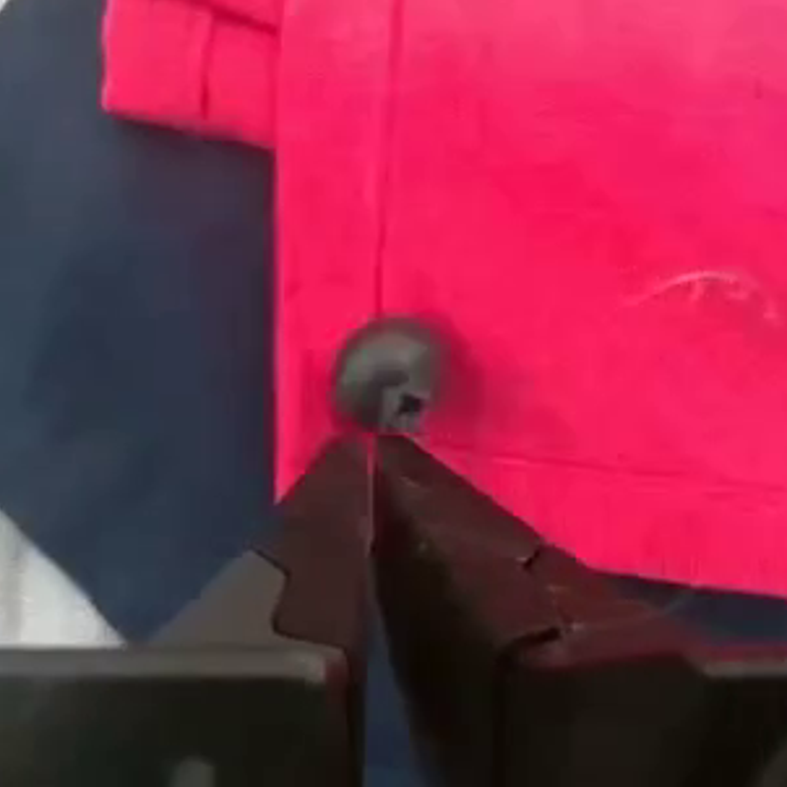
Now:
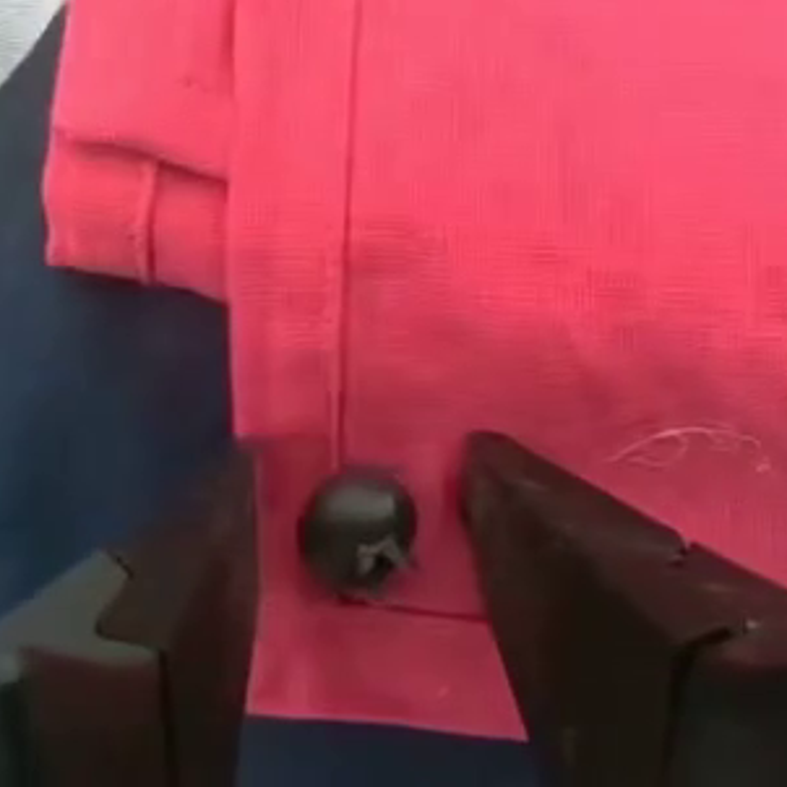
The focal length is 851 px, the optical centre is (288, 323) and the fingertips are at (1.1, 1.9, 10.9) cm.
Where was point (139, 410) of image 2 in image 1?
[185, 251]
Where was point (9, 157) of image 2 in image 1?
[64, 15]
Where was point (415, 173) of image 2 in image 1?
[457, 26]
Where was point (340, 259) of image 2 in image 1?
[384, 111]
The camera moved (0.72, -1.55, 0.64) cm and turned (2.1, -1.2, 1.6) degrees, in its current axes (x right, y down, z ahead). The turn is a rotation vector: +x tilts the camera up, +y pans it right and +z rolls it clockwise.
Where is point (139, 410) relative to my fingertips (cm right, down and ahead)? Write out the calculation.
Match in image 1: (185, 251)
Lens distortion: small
With the camera's turn undone = (185, 251) rotated by (-2.1, 1.2, -1.6) degrees = (202, 285)
Parallax in y = 285 − 410 = -125 px
Pixels from centre = 285 − 323 = -38 px
Depth = (focal length × move down − pixels from centre × move ahead) / parallax = (851 × (-1.55) − (-38) × 0.64) / (-125) = (-1319.05 − (-24.32)) / (-125) = -1294.73 / (-125) = 10.4 cm
Right of the camera = (x − centre x) × depth / focal length = (139 − 288) × 10.4 / 851 = -1.8 cm
Down from the camera = (y − centre y) × depth / focal length = (410 − 323) × 10.4 / 851 = 1.1 cm
Offset = (right, down, depth) − fingertips = (-1.8, 1.1, 10.4) − (1.1, 1.9, 10.9) = (-2.9, -0.8, -0.5) cm
Between the fingers? maybe
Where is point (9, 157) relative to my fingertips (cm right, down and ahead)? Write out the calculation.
Match in image 1: (64, 15)
Lens distortion: small
With the camera's turn undone = (64, 15) rotated by (-2.1, 1.2, -1.6) degrees = (78, 57)
Parallax in y = 57 − 157 = -100 px
Pixels from centre = 57 − 323 = -266 px
Depth = (focal length × move down − pixels from centre × move ahead) / parallax = (851 × (-1.55) − (-266) × 0.64) / (-100) = (-1319.05 − (-170.24)) / (-100) = -1148.81 / (-100) = 11.5 cm
Right of the camera = (x − centre x) × depth / focal length = (9 − 288) × 11.5 / 851 = -3.8 cm
Down from the camera = (y − centre y) × depth / focal length = (157 − 323) × 11.5 / 851 = -2.2 cm
Offset = (right, down, depth) − fingertips = (-3.8, -2.2, 11.5) − (1.1, 1.9, 10.9) = (-4.9, -4.1, 0.6) cm
Between the fingers? no
